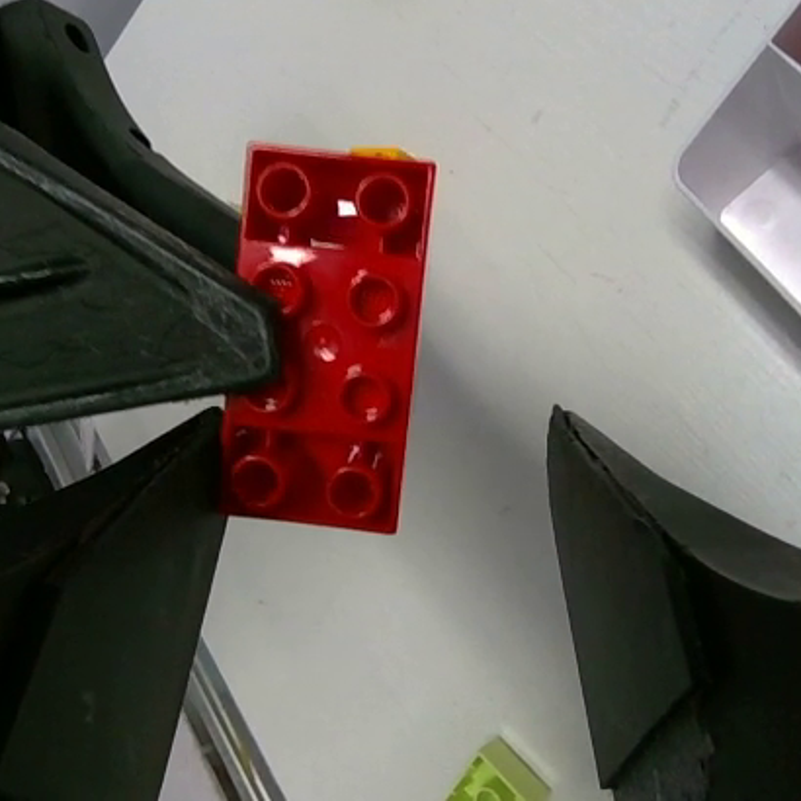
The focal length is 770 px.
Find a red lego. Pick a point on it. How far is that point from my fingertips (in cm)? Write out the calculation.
Where the fingertips would meet: at (390, 428), depth ≈ 14.9 cm
Red lego: at (333, 225), depth ≈ 12.6 cm
Forward = object depth - fingertip depth = 12.6 - 14.9 = -2.3 cm
Right of the fingertips ≈ -0.8 cm
Down from the fingertips ≈ -3.6 cm
Total distance = √(forward² + right² + down²) = √((-2.3)² + (-0.8)² + (-3.6)²) = 4.3 cm
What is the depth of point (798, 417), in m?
0.302
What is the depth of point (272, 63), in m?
0.477
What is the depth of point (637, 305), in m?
0.341
